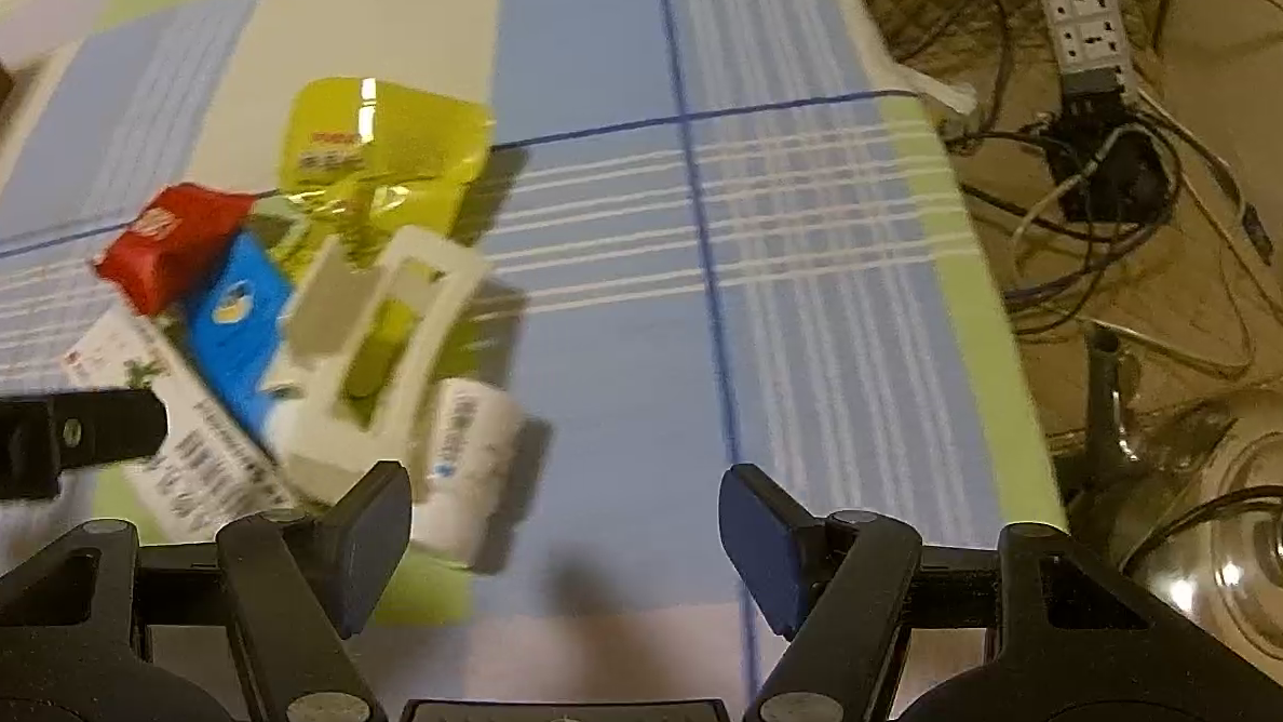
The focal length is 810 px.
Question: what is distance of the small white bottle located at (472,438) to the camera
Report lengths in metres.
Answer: 0.212 m.

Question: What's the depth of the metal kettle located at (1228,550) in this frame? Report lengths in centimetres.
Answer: Maybe 28.6 cm.

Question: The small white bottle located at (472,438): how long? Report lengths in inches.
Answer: Probably 1.9 in.

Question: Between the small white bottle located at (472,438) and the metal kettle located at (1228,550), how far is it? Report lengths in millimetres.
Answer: 376 mm

